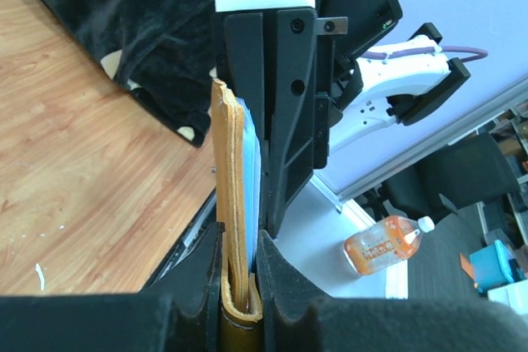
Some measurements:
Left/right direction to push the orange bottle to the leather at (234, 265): left.
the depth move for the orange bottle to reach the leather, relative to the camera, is closer
